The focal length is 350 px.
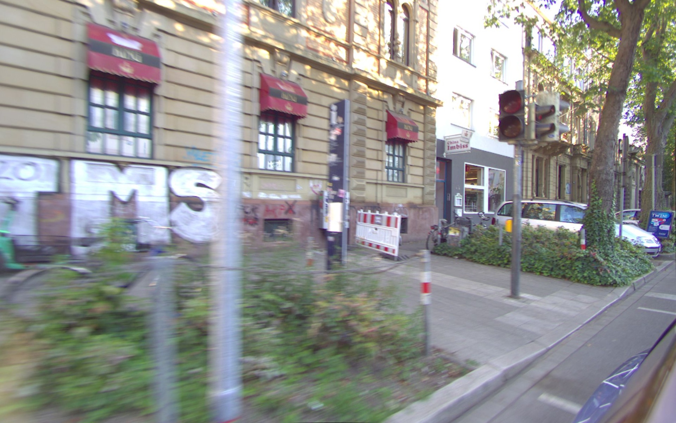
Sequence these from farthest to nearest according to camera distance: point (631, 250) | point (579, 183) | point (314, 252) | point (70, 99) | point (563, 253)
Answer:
point (579, 183) > point (631, 250) > point (563, 253) > point (70, 99) > point (314, 252)

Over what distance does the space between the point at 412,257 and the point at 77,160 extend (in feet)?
23.8

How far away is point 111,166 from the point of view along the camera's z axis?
664cm

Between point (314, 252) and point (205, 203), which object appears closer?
point (314, 252)

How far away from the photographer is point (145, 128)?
7.14m

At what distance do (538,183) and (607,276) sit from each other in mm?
16760

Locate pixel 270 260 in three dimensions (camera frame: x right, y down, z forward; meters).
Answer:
(-1.36, 1.10, 7.55)

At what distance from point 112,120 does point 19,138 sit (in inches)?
55.5

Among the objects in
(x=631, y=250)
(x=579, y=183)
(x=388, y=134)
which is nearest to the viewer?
(x=631, y=250)

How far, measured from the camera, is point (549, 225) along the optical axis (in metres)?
9.86

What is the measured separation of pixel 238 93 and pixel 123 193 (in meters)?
5.75

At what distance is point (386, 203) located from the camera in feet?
37.9

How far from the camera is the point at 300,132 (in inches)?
373

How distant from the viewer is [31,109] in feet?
19.5

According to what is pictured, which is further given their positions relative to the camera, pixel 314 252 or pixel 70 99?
pixel 70 99

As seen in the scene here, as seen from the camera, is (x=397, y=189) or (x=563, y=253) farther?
(x=397, y=189)

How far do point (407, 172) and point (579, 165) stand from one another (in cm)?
1876

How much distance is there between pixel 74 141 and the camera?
20.6ft

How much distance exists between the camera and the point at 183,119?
24.8 feet

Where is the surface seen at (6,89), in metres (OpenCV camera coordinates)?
(-5.35, -1.86, 5.73)

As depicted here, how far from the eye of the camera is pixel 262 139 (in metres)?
8.86

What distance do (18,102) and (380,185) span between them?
8.95m

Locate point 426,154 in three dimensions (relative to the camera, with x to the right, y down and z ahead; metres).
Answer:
(3.48, -1.92, 13.12)
